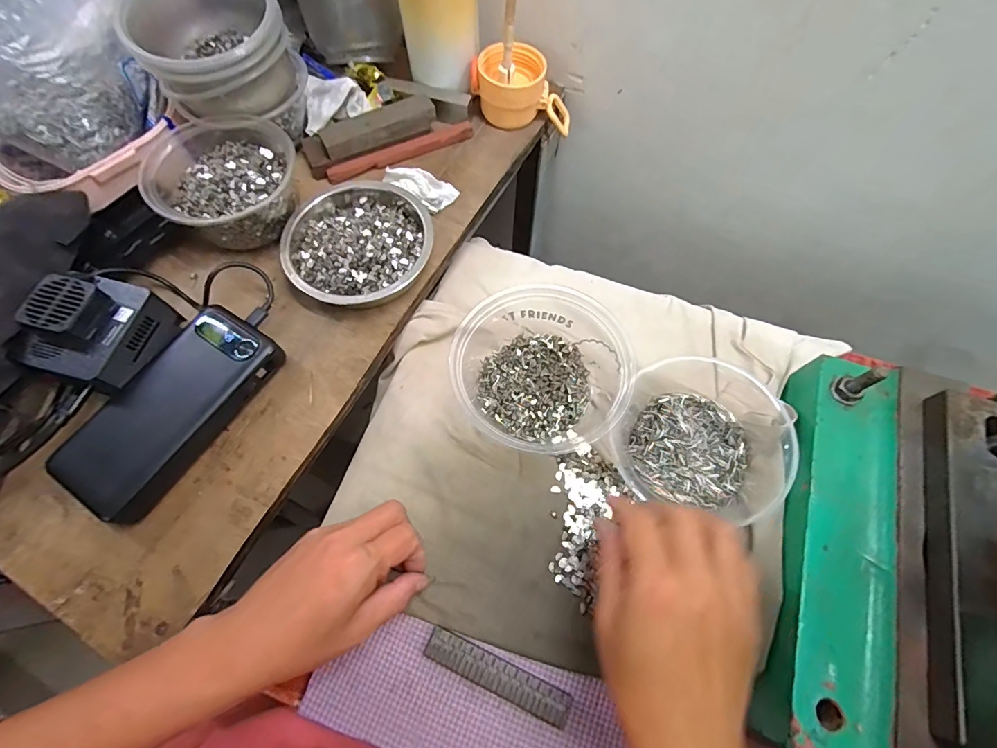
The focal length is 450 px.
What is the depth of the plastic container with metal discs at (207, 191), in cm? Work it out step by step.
Opposite edges: (138, 188), (295, 188)
Real span ≈ 13.4 cm
Apparent span = 295 − 138 = 157 px
Depth = focal length × real span / apparent span = 450 × 13.4 / 157 = 38.4 cm
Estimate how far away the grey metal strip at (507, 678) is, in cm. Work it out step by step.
Opposite edges: (429, 638), (569, 714)
Real span ≈ 10.4 cm
Apparent span = √((569 − 429)² + (714 − 638)²) = 159 px
Depth = focal length × real span / apparent span = 450 × 10.4 / 159 = 29.4 cm
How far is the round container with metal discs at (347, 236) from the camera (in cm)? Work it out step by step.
Opposite edges: (280, 242), (433, 242)
Real span ≈ 13.2 cm
Apparent span = 433 − 280 = 153 px
Depth = focal length × real span / apparent span = 450 × 13.2 / 153 = 38.8 cm
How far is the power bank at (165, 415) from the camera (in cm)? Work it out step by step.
Opposite edges: (254, 327), (80, 502)
Real span ≈ 18.1 cm
Apparent span = √((254 − 80)² + (502 − 327)²) = 247 px
Depth = focal length × real span / apparent span = 450 × 18.1 / 247 = 33.0 cm
